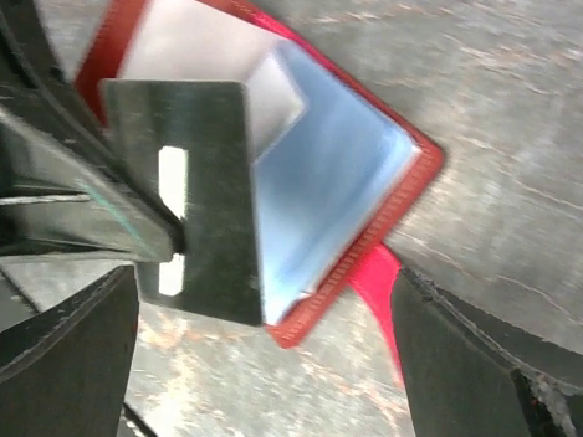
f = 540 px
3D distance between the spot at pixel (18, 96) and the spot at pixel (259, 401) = 159 mm
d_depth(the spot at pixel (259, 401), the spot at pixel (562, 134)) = 70 mm
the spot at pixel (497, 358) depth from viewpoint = 85 mm
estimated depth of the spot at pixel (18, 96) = 179 mm
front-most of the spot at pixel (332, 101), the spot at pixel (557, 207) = The spot at pixel (557, 207)
